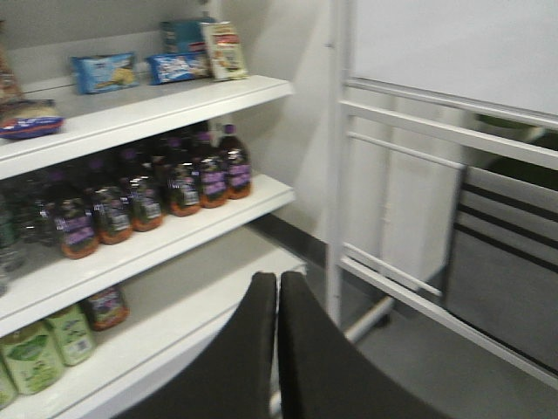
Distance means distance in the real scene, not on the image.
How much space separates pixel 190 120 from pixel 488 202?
603mm

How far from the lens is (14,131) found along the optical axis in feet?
2.51

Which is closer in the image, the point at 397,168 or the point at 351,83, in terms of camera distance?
the point at 351,83

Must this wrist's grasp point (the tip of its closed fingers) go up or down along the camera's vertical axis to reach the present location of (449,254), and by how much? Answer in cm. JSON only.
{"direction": "down", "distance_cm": 7.2}

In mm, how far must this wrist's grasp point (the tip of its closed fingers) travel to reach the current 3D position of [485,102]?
603

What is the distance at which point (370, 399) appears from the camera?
0.205ft

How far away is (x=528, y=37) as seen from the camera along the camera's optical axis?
0.55 m

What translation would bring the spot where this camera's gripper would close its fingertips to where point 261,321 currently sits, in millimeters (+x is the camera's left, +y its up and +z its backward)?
(3, 4, 32)

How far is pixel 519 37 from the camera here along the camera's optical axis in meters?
0.56

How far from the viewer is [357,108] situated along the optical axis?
785 mm

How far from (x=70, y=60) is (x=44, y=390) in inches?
30.34

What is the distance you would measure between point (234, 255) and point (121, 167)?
1.651ft

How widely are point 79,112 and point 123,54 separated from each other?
22.4cm

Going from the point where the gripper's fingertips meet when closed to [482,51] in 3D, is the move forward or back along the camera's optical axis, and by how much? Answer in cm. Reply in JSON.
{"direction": "forward", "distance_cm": 47.8}

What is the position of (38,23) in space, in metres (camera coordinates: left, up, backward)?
(0.550, 0.398, -1.006)

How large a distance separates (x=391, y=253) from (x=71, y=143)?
924mm

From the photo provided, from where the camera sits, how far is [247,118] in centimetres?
158.8

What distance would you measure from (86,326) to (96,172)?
35.8 cm

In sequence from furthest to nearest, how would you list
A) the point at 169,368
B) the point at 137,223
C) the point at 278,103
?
the point at 278,103 > the point at 169,368 > the point at 137,223

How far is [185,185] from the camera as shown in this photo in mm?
1069

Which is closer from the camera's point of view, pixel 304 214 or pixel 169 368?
pixel 169 368

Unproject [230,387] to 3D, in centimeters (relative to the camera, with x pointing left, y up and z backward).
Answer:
(0.7, -2.9, -6.6)

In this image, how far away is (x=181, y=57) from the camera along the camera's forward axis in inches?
44.99

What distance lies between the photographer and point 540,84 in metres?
0.56

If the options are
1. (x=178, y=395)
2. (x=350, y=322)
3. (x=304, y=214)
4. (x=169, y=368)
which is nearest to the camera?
(x=178, y=395)

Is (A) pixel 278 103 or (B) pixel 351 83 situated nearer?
(B) pixel 351 83

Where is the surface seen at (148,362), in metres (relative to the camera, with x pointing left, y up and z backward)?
(0.307, -0.403, -1.041)
